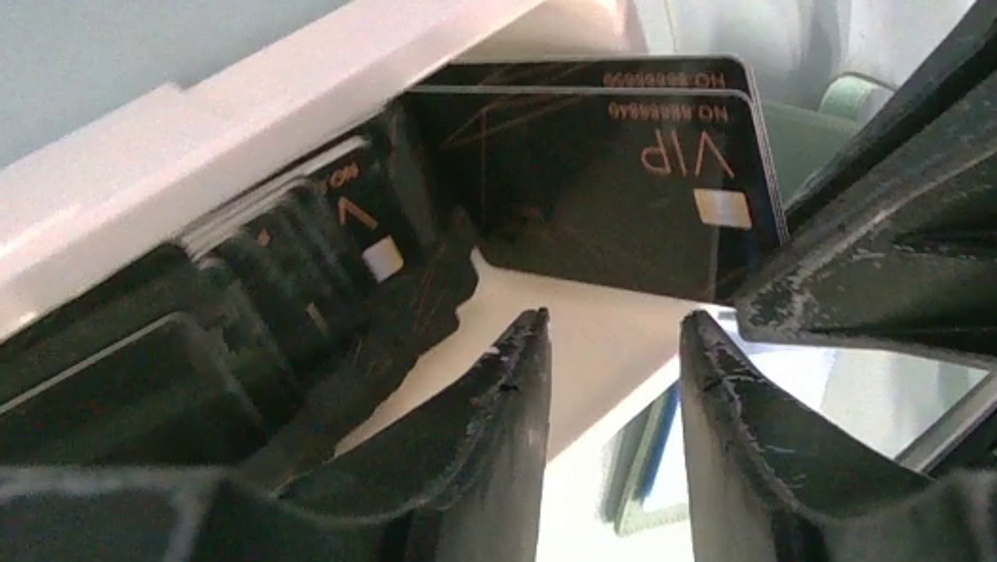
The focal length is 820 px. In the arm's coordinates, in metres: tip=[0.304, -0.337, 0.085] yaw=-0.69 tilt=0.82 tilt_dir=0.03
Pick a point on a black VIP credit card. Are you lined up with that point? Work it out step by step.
Black VIP credit card: at (602, 166)
Spot straight below the gripper: (451, 232)
Offset right in the image ≈ 0.015 m
Offset up in the image ≈ 0.023 m
Image right, in the arm's axes = (cos(yaw), sin(yaw)) = (cos(-0.69), sin(-0.69)) = (0.771, -0.637)
Image up, in the arm's axes = (-sin(yaw), cos(yaw)) = (0.637, 0.771)
Move = offset right · image right + offset up · image up = 0.015 · (0.771, -0.637) + 0.023 · (0.637, 0.771) = (0.026, 0.008) m
New position = tip + move = (0.304, -0.337) + (0.026, 0.008) = (0.330, -0.329) m
Distance to move = √(0.026² + 0.008²) = 0.027 m
Lined up (within 0.02 m)? 0.027 ≥ 0.02, so no
